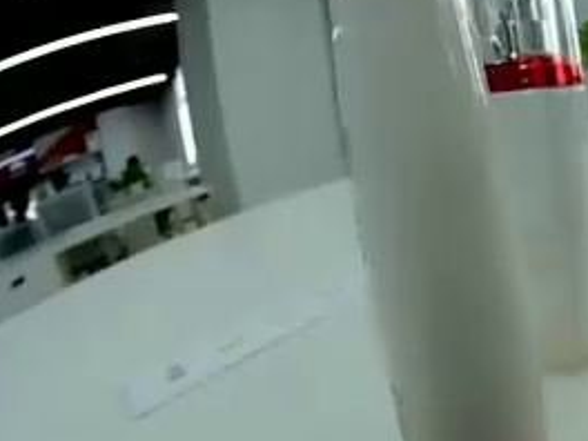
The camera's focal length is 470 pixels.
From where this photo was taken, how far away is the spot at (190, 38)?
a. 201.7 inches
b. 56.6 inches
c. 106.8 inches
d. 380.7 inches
c. 106.8 inches
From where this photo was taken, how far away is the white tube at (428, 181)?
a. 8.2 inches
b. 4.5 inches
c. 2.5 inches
c. 2.5 inches
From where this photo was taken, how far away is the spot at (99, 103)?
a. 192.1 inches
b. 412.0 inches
a. 192.1 inches
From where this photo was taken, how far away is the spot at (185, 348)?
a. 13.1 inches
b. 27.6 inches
a. 13.1 inches
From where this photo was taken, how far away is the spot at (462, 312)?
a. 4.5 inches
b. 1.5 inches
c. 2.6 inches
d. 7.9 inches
c. 2.6 inches
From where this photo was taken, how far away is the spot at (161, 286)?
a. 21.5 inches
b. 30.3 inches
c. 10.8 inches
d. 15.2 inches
a. 21.5 inches
